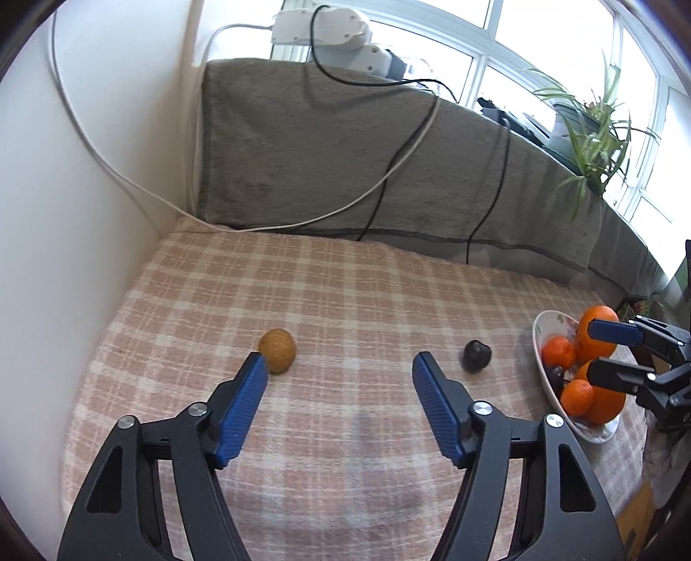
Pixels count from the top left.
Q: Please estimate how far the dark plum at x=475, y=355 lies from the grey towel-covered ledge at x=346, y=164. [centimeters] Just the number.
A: 23.5
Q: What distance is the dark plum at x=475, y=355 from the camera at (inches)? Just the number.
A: 8.0
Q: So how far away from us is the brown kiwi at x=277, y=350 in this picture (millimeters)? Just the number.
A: 171
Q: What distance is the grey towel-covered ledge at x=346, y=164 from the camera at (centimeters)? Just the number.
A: 27.4
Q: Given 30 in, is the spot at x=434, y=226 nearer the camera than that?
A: Yes
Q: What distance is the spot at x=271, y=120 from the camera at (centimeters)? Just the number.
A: 23.2
